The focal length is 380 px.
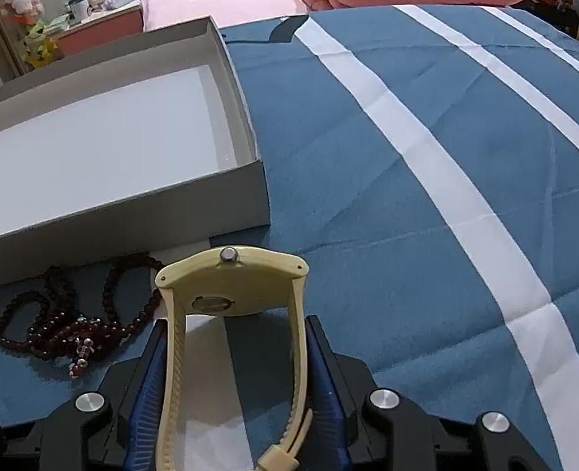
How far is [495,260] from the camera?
0.145m

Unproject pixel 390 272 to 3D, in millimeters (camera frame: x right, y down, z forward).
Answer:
(40, 14, 146)

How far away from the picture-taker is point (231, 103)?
21.6 centimetres

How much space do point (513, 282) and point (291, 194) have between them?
0.107 meters

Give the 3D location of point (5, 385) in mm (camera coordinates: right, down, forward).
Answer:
(-117, 65, 118)

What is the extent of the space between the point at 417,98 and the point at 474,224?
0.106m

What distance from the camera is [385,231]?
15.9cm

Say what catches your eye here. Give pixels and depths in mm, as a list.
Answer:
- watch (239,375): 123 mm

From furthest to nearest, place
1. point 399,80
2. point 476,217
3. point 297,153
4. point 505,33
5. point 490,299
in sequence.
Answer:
point 505,33 > point 399,80 > point 297,153 > point 476,217 > point 490,299

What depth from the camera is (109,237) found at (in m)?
0.143

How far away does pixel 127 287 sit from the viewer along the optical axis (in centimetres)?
14.8

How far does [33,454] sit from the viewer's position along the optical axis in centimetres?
5.3

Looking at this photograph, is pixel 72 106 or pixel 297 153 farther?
pixel 72 106

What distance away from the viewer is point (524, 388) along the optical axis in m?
0.110

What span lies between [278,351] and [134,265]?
7.3 cm

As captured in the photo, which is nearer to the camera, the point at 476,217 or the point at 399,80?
the point at 476,217

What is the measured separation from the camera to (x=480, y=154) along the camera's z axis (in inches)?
7.36

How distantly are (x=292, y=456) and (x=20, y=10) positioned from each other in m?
2.158
